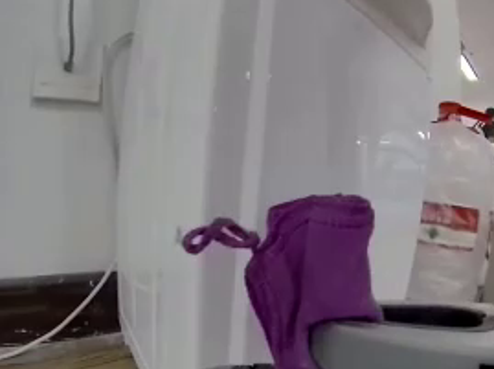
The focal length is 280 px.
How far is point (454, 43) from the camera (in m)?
1.090
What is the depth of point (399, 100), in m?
0.239
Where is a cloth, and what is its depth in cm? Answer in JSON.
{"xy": [309, 274], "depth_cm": 11.7}
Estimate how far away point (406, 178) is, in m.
0.269
